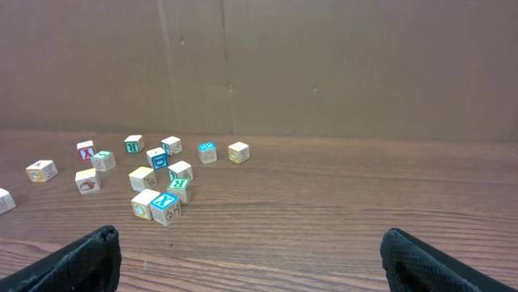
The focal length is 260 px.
Suppose the cream picture cube seen at 142,178 was the goal and the gripper had been traveling to the right as the camera sees it. Has it overshot or stopped short?
A) overshot
B) stopped short

A) overshot

If you covered the right half of this photo with your hand, would most of the picture-face cube seen at 166,210 still be visible?
A) no
B) yes

B) yes

If we cropped this photo down to only its right half, would the cream picture cube seen at 142,178 still be in it?
A) no
B) yes

A) no

Would taping a card over the right half of the image leave the picture-face cube seen at 166,210 mostly uncovered?
A) no
B) yes

B) yes

